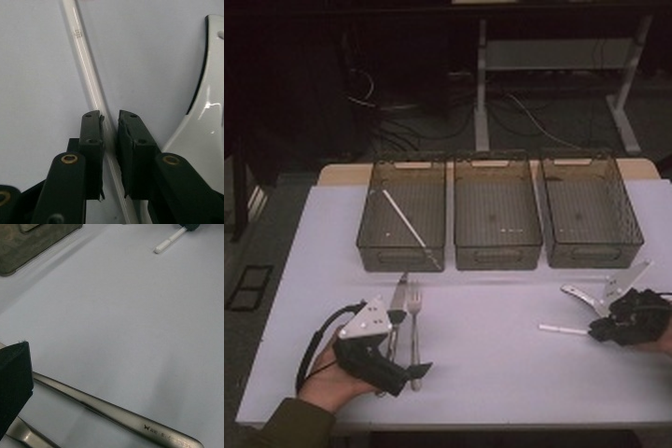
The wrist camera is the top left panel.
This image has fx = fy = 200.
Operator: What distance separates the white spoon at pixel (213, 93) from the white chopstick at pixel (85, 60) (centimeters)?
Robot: 6.7
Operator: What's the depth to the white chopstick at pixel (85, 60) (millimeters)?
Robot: 117
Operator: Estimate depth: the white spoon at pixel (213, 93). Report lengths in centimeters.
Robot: 9.6
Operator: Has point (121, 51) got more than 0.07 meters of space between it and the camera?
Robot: yes
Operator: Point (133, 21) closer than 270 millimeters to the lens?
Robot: yes
